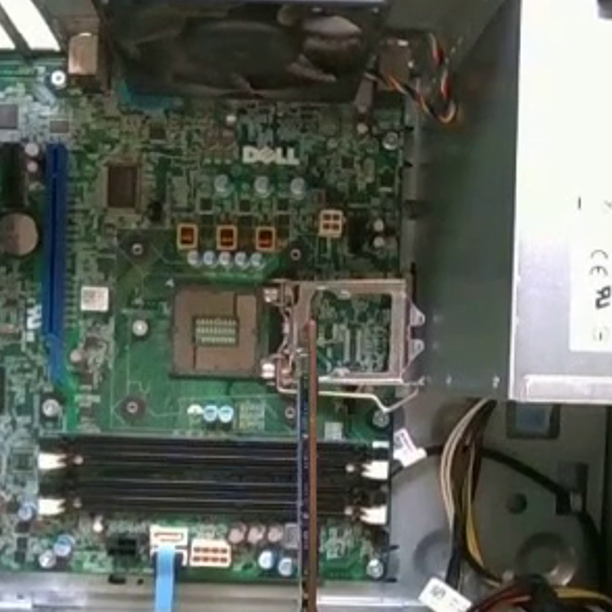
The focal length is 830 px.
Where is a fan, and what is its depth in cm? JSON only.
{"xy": [230, 5], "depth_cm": 25.7}
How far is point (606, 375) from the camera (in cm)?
25.1
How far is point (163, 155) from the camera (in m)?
0.39
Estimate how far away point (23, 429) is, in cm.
39.2
